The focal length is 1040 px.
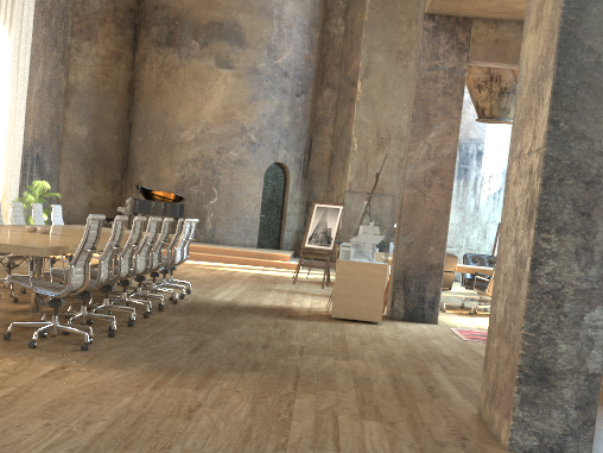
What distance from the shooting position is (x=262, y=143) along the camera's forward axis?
27148mm

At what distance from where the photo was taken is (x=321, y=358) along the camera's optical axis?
28.6 feet

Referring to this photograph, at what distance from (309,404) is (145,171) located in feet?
71.2

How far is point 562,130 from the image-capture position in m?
5.64

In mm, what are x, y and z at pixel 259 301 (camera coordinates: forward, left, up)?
(14085, 574, -1016)

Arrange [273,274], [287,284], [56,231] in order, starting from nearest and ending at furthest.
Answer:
[56,231] → [287,284] → [273,274]

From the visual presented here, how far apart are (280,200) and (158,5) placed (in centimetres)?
600

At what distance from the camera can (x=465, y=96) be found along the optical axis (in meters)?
26.8

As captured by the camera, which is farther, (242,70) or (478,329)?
(242,70)

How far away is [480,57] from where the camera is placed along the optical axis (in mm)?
13306

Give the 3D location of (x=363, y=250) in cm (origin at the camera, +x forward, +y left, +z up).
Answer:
(2486, -147, -58)

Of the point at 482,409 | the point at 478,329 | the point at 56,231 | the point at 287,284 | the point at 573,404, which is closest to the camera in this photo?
the point at 573,404

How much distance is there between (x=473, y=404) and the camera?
7.12m

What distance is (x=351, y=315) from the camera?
12.4 metres

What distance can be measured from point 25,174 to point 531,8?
19191 millimetres

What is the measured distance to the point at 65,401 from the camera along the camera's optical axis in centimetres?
568

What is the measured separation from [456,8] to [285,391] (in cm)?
739

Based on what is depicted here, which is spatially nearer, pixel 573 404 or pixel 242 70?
pixel 573 404

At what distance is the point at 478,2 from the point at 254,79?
48.9ft

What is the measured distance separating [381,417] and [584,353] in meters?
1.28

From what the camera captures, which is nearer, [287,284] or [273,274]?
[287,284]

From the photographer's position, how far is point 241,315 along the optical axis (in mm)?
11781

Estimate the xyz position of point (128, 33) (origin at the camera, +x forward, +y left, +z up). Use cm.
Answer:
(2833, 467, 516)
